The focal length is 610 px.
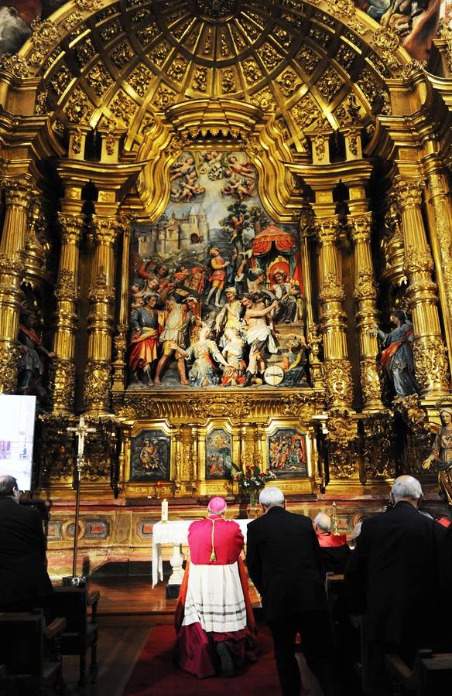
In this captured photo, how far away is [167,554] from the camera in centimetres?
1067

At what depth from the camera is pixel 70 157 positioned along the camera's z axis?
13.0 metres

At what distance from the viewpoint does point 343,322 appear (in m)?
12.5

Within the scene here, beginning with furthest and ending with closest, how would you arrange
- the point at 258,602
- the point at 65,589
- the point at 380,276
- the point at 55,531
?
the point at 380,276 > the point at 55,531 > the point at 258,602 > the point at 65,589

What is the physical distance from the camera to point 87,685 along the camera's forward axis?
15.4 ft

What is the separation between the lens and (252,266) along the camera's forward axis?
43.7 feet

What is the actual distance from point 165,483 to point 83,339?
342 centimetres

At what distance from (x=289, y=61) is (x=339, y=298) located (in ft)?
19.6

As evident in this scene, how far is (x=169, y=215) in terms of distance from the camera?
13727mm

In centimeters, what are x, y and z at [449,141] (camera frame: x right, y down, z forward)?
(404, -374, 1108)

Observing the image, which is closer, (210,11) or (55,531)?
(55,531)

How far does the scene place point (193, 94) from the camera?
14.5 meters

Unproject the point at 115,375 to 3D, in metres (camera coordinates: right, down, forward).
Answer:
(-2.20, 0.55, 12.20)

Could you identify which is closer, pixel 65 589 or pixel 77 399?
pixel 65 589

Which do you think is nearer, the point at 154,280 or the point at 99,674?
the point at 99,674

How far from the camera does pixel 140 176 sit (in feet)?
44.8

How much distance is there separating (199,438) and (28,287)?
4485 mm

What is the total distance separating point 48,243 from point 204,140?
4.44m

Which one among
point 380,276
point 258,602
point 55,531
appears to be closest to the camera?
point 258,602

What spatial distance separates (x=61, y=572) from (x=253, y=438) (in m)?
4.19

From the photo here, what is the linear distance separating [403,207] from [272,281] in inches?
121

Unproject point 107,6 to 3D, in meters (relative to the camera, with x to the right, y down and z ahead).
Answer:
(-2.48, -7.12, 12.77)

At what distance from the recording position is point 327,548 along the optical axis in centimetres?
523
